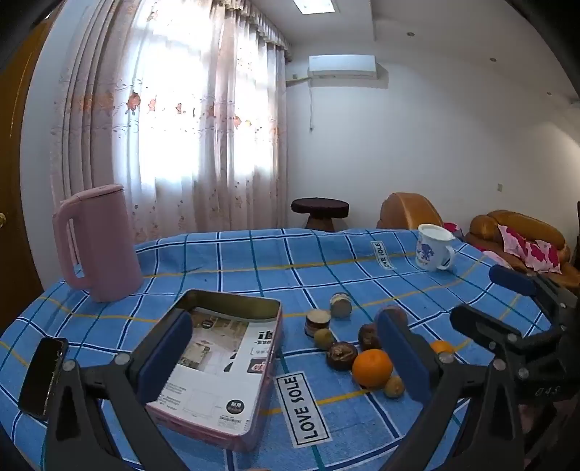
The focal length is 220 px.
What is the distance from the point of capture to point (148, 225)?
1020mm

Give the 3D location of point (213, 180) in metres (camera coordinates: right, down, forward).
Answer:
(-0.476, -0.455, 1.401)

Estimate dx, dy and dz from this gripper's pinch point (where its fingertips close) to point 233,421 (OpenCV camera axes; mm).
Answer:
(-49, 137, 34)

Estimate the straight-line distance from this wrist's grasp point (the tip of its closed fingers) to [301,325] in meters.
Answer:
0.201

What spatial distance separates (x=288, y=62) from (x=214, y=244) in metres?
2.895

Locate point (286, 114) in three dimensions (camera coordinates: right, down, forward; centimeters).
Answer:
(3.6, -162.8, 235.4)

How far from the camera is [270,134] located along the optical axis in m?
2.144

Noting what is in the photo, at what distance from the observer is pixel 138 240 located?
0.956 m

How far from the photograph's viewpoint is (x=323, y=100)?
87.22 inches

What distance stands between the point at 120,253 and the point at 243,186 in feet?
5.302

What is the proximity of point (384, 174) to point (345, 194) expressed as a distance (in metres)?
0.539

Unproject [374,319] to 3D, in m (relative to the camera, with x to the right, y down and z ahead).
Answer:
(0.145, 0.114, 0.320)

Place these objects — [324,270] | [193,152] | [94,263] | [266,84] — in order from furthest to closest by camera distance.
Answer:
[266,84], [193,152], [324,270], [94,263]

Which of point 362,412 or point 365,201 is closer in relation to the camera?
point 362,412

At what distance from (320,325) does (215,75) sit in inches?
62.78

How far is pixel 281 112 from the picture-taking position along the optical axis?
86.65 inches

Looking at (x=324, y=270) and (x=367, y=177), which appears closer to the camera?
(x=324, y=270)

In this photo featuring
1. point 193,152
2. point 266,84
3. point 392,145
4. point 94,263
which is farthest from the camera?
point 392,145

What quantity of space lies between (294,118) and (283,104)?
0.273 m

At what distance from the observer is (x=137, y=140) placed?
819 millimetres

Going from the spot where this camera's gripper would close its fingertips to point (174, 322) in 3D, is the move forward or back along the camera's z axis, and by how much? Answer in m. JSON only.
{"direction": "back", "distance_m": 0.041}

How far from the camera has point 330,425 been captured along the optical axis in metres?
0.161

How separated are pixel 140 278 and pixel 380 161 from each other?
101.51 inches

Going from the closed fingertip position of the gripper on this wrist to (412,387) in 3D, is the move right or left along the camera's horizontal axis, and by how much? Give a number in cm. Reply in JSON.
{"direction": "right", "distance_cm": 5.2}

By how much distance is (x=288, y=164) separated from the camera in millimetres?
2621

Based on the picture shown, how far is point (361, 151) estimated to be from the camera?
2297mm

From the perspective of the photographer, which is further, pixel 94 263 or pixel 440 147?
pixel 440 147
